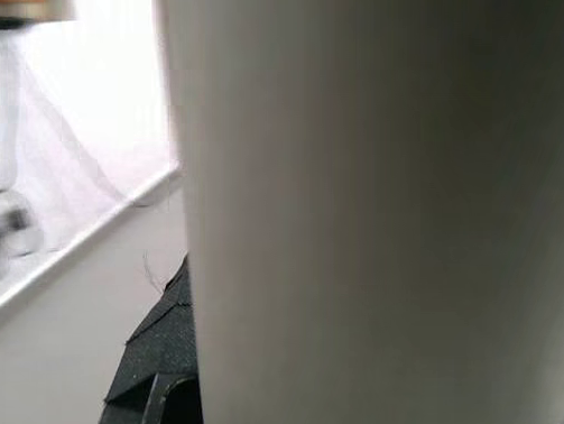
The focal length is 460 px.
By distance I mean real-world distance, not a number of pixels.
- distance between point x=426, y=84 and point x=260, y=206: 1.7 cm
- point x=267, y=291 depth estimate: 4.5 cm
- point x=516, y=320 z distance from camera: 4.1 cm
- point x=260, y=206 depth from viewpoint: 4.1 cm
